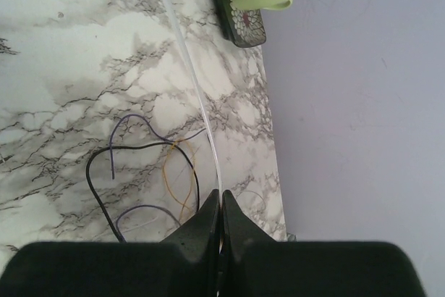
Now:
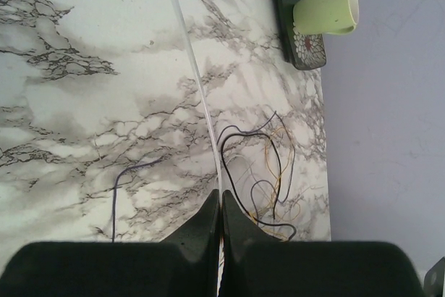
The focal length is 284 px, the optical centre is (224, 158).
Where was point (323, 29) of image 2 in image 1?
[261, 4]
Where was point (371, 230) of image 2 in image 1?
[320, 202]
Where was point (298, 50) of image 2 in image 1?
[237, 26]
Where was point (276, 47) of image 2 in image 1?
[214, 23]
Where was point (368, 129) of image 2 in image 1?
[311, 105]
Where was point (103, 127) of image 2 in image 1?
[3, 121]
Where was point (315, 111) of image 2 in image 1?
[259, 90]
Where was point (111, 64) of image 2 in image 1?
[4, 41]
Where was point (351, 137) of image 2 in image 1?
[295, 115]
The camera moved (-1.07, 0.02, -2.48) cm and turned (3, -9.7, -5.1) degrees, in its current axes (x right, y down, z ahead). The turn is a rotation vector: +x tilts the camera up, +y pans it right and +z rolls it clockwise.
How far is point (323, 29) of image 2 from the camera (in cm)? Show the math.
Match in image 1: (261, 4)
Lens distortion: small
With the camera's turn undone = (261, 4) rotated by (-3, 9.7, 5.1) degrees = (323, 23)
Parallax in y = 23 − 29 = -6 px, too small to triangulate
Depth ≈ 53.5 cm
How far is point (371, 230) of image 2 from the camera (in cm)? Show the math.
Match in image 1: (320, 202)
Lens distortion: small
With the camera's turn undone = (320, 202) rotated by (-3, 9.7, 5.1) degrees = (373, 233)
Parallax in y = 233 − 230 = 3 px, too small to triangulate
Depth ≈ 72.1 cm
